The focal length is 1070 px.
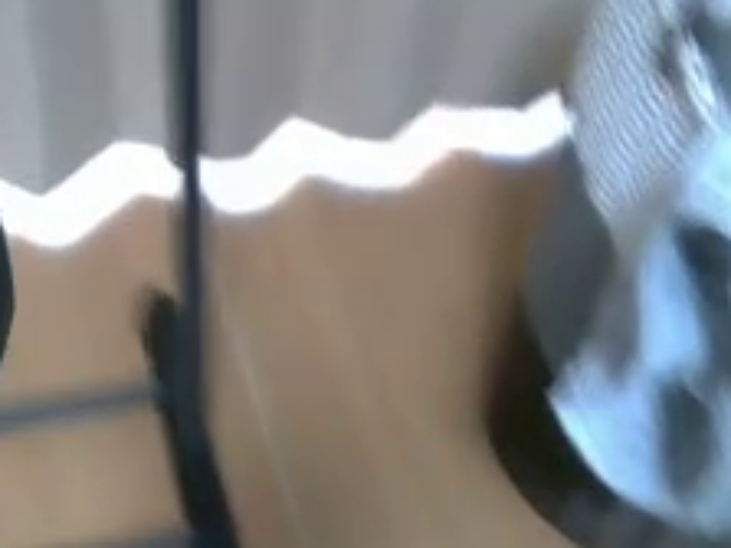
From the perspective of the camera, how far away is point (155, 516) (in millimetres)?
799

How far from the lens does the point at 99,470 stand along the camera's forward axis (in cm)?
81.3

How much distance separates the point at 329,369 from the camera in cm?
93.4

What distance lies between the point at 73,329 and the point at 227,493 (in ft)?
0.667

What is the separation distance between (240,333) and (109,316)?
0.117 m

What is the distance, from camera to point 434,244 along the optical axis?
1064mm

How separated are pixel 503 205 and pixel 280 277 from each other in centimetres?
26.8

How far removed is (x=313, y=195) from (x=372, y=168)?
8.3 cm

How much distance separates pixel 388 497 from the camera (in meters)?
0.857

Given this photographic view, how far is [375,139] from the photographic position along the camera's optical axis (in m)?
1.164

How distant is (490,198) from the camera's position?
1.130 m

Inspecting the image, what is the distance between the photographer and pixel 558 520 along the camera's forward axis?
0.864 metres

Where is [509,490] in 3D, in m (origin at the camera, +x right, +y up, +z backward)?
(0.120, -0.181, -0.885)

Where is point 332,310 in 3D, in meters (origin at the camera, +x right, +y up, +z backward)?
(-0.030, -0.034, -0.982)

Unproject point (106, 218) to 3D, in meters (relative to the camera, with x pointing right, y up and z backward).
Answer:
(-0.248, 0.052, -1.014)

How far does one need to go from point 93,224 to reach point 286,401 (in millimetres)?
269

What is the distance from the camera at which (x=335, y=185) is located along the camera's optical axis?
3.640ft
